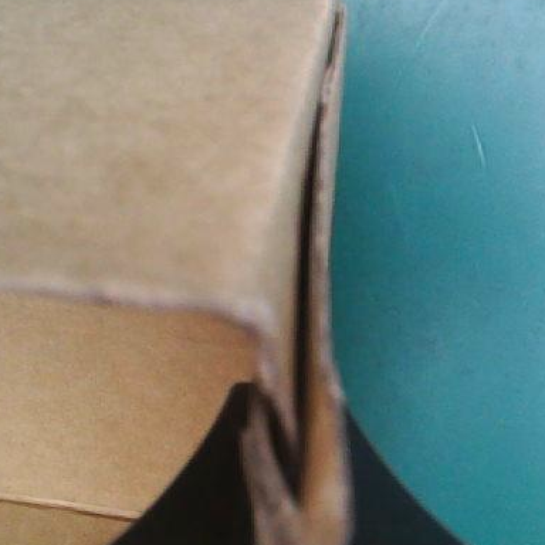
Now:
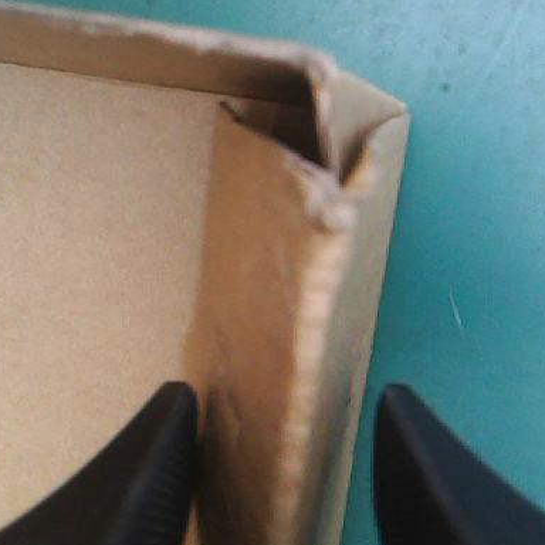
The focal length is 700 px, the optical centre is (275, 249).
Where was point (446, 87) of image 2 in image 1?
out of view
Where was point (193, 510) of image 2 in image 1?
on the gripper
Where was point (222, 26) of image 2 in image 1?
out of view
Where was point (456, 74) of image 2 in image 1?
out of view
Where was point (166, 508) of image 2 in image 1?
on the gripper
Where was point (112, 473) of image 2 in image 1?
on the gripper
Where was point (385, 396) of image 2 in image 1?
on the gripper
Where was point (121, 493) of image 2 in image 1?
on the gripper
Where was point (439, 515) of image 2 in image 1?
on the gripper
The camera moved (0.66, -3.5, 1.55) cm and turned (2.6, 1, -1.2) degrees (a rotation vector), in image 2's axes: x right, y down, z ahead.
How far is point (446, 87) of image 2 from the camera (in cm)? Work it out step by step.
Match in image 1: out of view, so can't triangulate
Depth by eye ≈ 16.6 cm
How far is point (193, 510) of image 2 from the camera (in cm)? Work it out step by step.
Match in image 1: it moves with the camera, so can't triangulate
Depth by eye ≈ 11.9 cm
